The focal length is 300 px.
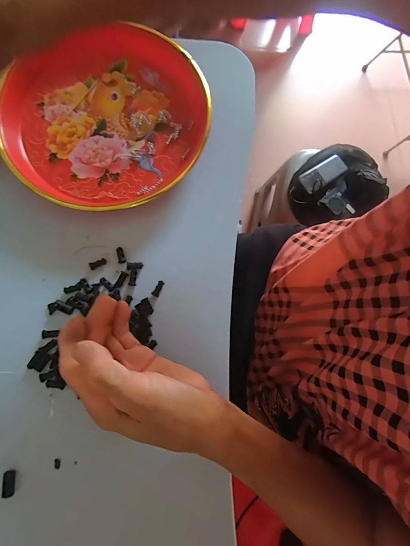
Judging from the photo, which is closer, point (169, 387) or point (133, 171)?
point (169, 387)

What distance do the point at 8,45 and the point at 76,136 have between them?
6.64 inches

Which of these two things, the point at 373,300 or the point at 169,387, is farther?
the point at 373,300

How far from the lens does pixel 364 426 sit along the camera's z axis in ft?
0.755

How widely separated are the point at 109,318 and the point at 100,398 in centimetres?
6.2

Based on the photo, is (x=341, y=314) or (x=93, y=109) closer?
(x=341, y=314)

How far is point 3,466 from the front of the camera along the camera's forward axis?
25.7 centimetres

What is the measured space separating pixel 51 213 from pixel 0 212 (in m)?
0.053

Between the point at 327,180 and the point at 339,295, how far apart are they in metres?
0.555

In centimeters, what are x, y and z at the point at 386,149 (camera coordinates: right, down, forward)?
(71.7, -49.1, 117.7)

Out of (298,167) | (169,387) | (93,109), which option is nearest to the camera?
(169,387)

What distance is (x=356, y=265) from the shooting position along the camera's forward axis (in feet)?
0.863

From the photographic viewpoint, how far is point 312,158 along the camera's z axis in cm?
79.5

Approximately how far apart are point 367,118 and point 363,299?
113.6 cm

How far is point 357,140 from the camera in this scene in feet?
3.930

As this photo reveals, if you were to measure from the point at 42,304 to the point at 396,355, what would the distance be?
299 mm

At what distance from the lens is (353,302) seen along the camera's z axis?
0.904 feet

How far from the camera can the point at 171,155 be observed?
32.1 centimetres

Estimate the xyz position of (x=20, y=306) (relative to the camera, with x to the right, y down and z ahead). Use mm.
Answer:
(-183, 32, 288)

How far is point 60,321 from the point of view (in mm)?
282

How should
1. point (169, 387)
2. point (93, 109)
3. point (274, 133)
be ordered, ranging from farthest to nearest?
point (274, 133) > point (93, 109) > point (169, 387)

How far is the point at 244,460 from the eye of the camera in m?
0.227

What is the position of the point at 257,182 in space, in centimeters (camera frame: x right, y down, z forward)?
(20.0, -34.8, 112.3)
